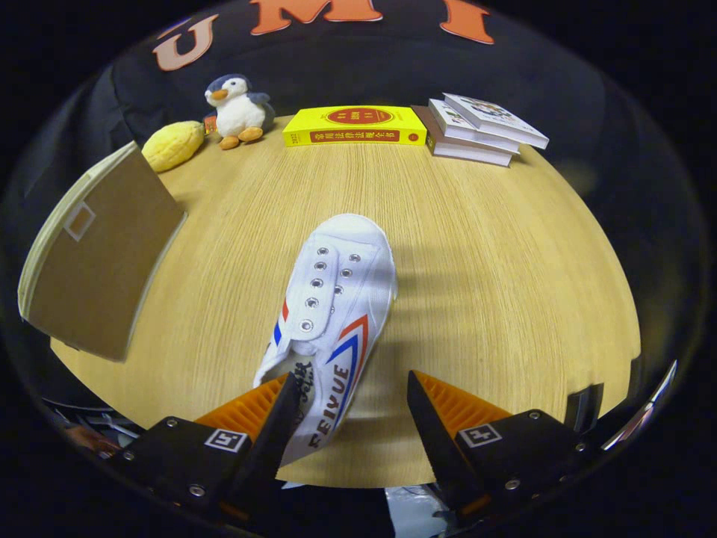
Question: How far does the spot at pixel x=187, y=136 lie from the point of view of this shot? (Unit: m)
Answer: 0.365 metres

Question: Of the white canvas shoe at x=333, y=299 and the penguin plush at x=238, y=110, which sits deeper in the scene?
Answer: the penguin plush

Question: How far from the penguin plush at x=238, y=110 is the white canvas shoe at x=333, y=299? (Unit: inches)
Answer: 19.8 inches

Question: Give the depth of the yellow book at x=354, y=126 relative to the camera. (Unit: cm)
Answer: 35.9 centimetres

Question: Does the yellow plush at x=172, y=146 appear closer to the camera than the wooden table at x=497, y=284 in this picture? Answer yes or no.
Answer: no

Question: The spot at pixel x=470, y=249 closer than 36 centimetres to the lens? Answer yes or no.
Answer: yes

